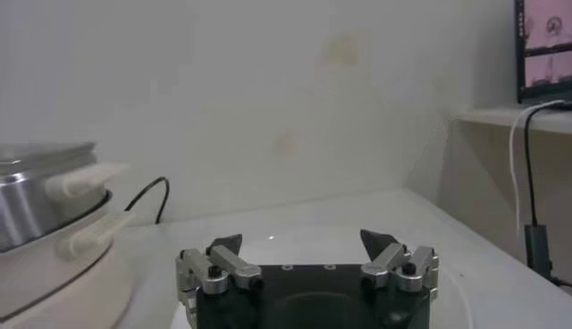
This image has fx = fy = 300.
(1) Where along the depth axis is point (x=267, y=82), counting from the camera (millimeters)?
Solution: 616
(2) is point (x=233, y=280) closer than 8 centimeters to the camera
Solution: no
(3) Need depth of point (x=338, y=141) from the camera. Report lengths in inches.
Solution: 25.9
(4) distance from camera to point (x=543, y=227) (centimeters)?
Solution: 44.6
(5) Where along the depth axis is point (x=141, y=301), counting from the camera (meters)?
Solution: 0.411
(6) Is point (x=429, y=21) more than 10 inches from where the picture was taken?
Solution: yes
